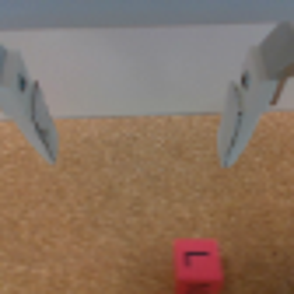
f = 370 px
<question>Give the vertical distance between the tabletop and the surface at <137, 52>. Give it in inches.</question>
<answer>3.0</answer>
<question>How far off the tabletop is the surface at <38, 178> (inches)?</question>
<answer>0.0</answer>
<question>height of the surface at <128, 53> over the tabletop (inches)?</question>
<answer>3.0</answer>
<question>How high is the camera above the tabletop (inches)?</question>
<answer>12.4</answer>
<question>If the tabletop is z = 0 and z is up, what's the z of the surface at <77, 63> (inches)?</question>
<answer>2.6</answer>
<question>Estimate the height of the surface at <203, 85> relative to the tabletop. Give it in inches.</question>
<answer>1.4</answer>
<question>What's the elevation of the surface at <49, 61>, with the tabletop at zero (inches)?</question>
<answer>2.7</answer>
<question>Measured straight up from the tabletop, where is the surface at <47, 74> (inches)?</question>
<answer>2.1</answer>
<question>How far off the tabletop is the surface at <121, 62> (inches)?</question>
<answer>2.6</answer>
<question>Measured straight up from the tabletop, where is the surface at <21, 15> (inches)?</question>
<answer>2.3</answer>
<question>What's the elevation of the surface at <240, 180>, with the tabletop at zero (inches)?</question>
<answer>0.0</answer>
